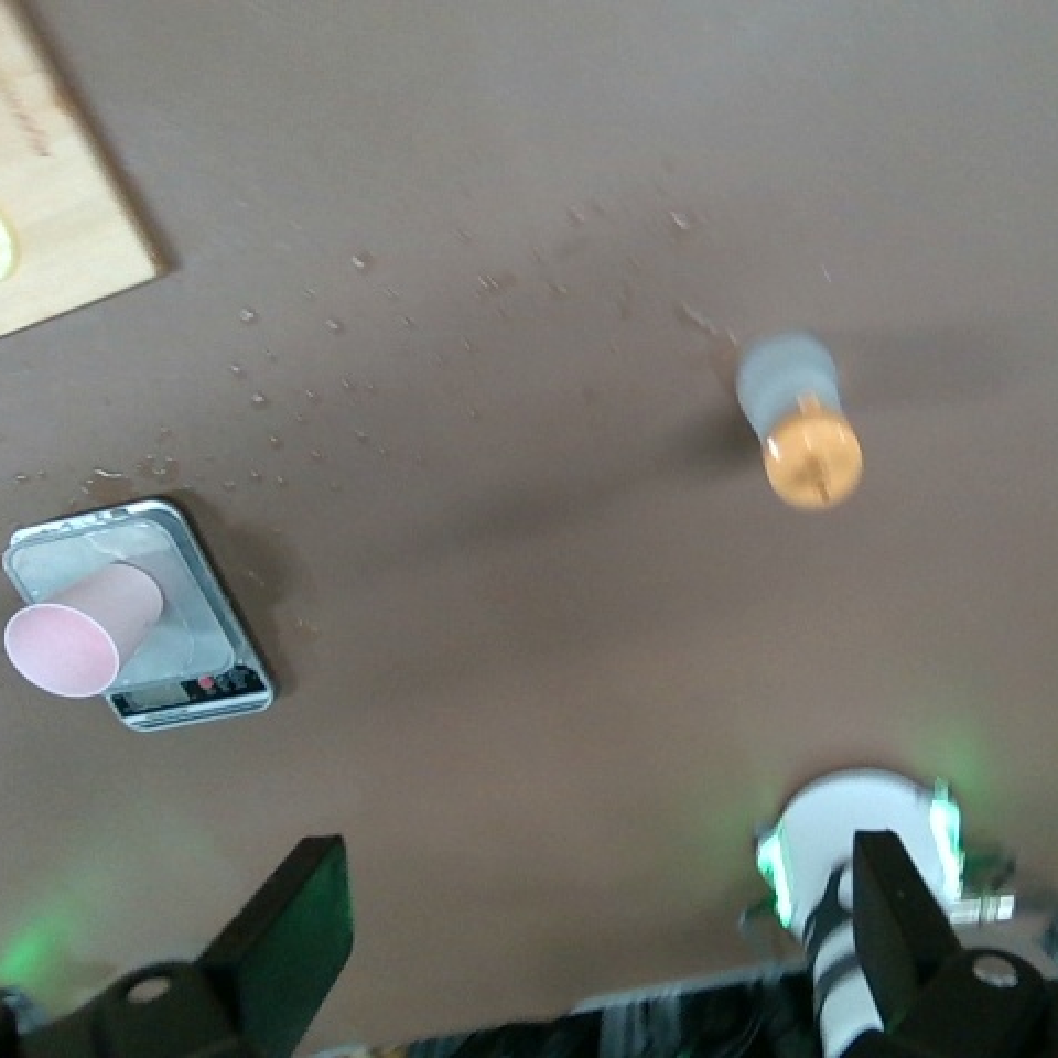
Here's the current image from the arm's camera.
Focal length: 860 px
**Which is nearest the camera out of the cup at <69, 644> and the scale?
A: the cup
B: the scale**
A

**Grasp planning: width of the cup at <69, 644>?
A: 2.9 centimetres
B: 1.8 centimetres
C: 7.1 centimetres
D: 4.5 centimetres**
C

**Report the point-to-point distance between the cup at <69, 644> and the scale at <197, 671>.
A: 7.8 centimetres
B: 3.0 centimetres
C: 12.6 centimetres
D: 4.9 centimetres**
C

